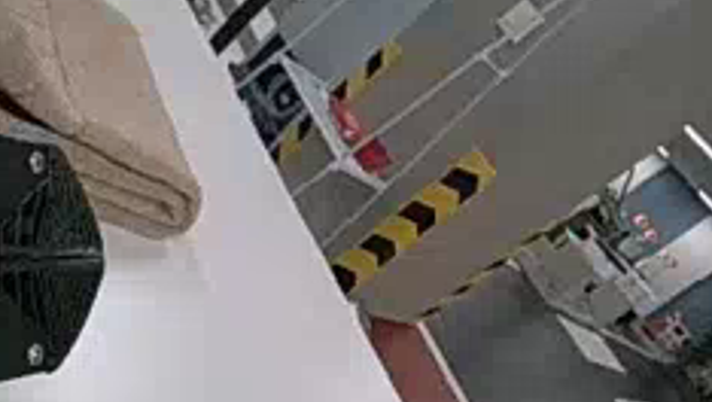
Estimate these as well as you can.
[request] From the camera, how far is the point at (287, 388)? [m] Round it. Just the number.
[reply] 0.4
[request] Report the depth value at the point at (68, 397). [m] Round it. Just the number.
[reply] 0.3
[request] Could you figure out which of the point at (573, 309) and the point at (549, 56) is farther away?
[reply] point at (573, 309)
[request] Does the gap between the lens and the point at (500, 126) exceed 1 meter?
[reply] Yep.
